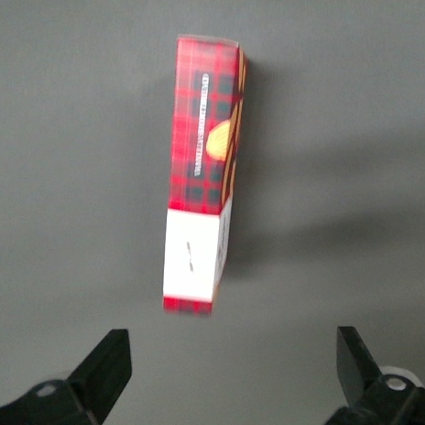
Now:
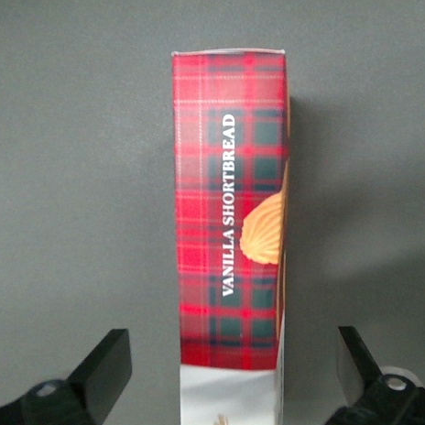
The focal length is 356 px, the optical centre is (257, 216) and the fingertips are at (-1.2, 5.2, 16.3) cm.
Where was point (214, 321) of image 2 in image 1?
[189, 187]
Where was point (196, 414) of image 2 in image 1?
[174, 236]
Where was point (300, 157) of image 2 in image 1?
[251, 101]
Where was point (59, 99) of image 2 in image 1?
[83, 38]
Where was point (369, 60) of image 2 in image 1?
[304, 40]
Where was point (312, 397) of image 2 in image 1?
[249, 263]
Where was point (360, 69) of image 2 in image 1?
[298, 45]
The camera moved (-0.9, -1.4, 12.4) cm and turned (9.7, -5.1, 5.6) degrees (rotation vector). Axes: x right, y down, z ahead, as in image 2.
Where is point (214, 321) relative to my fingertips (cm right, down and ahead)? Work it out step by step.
Match in image 1: (189, 187)
Lens distortion: small
Without the rotation = (189, 187) rotated by (-9.7, 5.1, -5.6) degrees = (222, 253)
Disparity in y = 253 - 321 = -68 px
Pixels from centre = 253 - 216 = 37 px
Depth = (focal length * move down - pixels from centre * move ahead) / disparity = (356 * (-1.4) - 37 * 12.4) / (-68) = (-498.4 - 458.8) / (-68) = -957.2 / (-68) = 14.1 cm
Right of the camera = (x - centre x) * depth / focal length = (214 - 257) * 14.1 / 356 = -1.7 cm
Down from the camera = (y - centre y) * depth / focal length = (321 - 216) * 14.1 / 356 = 4.2 cm
From the fingertips = (right, down, depth) - fingertips = (-1.7, 4.2, 14.1) - (-1.2, 5.2, 16.3) = (-0.5, -1.0, -2.2) cm
Would the fingertips close on that exact spot? maybe
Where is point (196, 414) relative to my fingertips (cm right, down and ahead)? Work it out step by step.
Match in image 1: (174, 236)
Lens distortion: small
Without the rotation = (174, 236) rotated by (-9.7, 5.1, -5.6) degrees = (210, 303)
Disparity in y = 303 - 414 = -111 px
Pixels from centre = 303 - 216 = 87 px
Depth = (focal length * move down - pixels from centre * move ahead) / disparity = (356 * (-1.4) - 87 * 12.4) / (-111) = (-498.4 - 1078.8) / (-111) = -1577.2 / (-111) = 14.2 cm
Right of the camera = (x - centre x) * depth / focal length = (196 - 257) * 14.2 / 356 = -2.4 cm
Down from the camera = (y - centre y) * depth / focal length = (414 - 216) * 14.2 / 356 = 7.9 cm
From the fingertips = (right, down, depth) - fingertips = (-2.4, 7.9, 14.2) - (-1.2, 5.2, 16.3) = (-1.2, 2.7, -2.1) cm
Would the fingertips close on that exact spot? no
